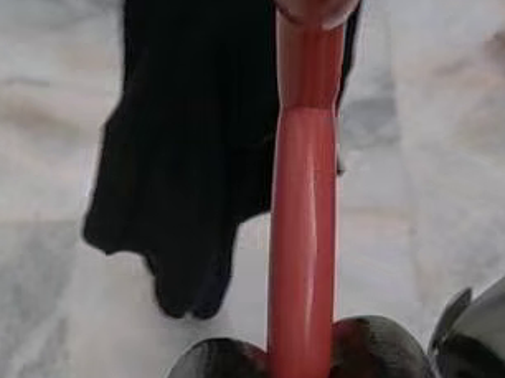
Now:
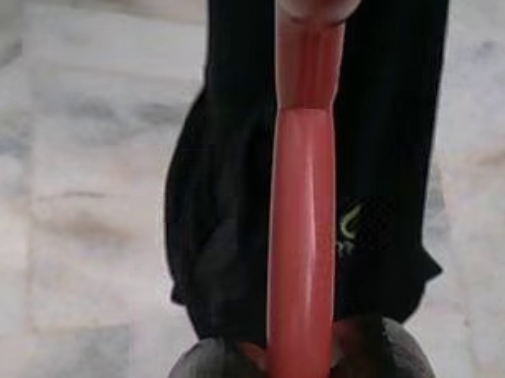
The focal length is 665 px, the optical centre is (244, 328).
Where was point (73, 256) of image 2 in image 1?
[15, 146]
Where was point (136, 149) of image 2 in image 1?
[84, 35]
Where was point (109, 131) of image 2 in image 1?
[54, 14]
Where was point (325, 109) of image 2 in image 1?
on the gripper
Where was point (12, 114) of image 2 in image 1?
out of view
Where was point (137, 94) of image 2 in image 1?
out of view
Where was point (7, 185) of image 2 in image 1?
out of view
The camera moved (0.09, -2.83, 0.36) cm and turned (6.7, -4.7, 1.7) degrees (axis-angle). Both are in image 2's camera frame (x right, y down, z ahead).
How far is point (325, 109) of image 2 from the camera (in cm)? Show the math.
Same point in image 1: it moves with the camera, so can't triangulate
Depth ≈ 9.7 cm
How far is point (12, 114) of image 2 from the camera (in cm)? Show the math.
Same point in image 1: out of view, so can't triangulate
Depth ≈ 93.6 cm
